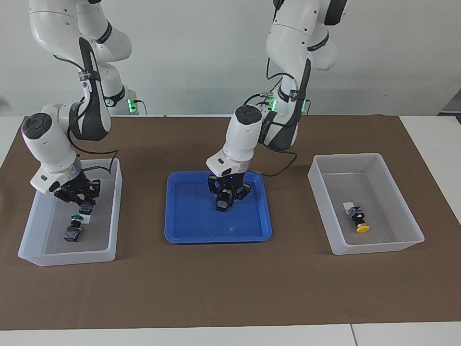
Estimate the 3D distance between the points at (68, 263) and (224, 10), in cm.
136.8
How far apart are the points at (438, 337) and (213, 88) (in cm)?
161.2
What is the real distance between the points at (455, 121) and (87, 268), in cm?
155.5
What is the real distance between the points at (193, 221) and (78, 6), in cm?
76.4
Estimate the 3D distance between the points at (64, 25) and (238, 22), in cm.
108.8
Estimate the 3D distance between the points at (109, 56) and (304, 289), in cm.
104.1
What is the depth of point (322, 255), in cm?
90.0
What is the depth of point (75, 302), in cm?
80.6
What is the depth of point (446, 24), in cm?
162.1
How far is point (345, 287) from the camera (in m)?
0.845
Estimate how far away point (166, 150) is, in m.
1.135
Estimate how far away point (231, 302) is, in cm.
81.8
